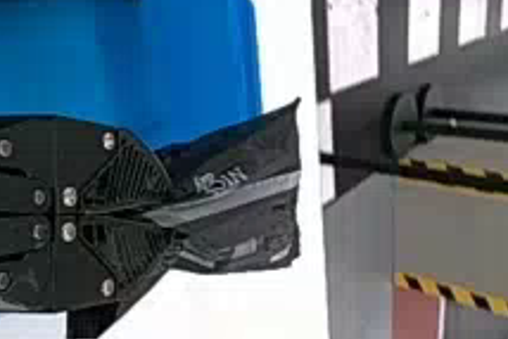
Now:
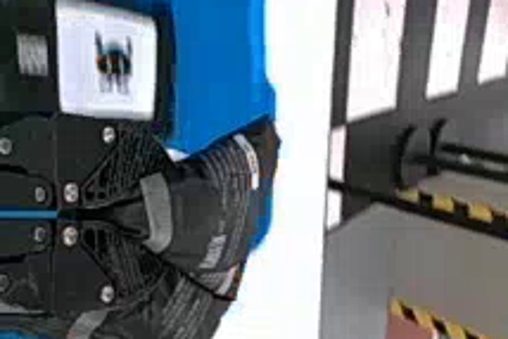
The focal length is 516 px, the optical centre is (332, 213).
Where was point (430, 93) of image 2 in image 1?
[412, 59]
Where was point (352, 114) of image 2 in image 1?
[336, 87]
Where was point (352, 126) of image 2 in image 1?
[337, 98]
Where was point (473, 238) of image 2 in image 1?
[471, 198]
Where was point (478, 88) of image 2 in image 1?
[459, 51]
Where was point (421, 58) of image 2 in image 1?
[399, 24]
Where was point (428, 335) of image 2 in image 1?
[435, 304]
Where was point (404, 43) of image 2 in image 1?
[381, 10]
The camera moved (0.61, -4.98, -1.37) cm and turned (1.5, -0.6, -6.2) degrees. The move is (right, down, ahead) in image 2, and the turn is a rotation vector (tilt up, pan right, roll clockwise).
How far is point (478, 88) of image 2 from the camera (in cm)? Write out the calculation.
In image 1: (459, 51)
Lens distortion: small
Without the rotation = (459, 51) rotated by (-1.5, 0.6, 6.2) degrees = (480, 80)
Shift in y = 80 − 88 = -8 px, too small to triangulate
Estimated depth ≈ 318.9 cm
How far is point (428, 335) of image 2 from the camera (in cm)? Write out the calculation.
In image 1: (435, 304)
Lens distortion: small
Without the rotation = (435, 304) rotated by (-1.5, 0.6, 6.2) degrees = (430, 329)
Shift in y = 329 − 335 = -6 px, too small to triangulate
Estimated depth ≈ 361.0 cm
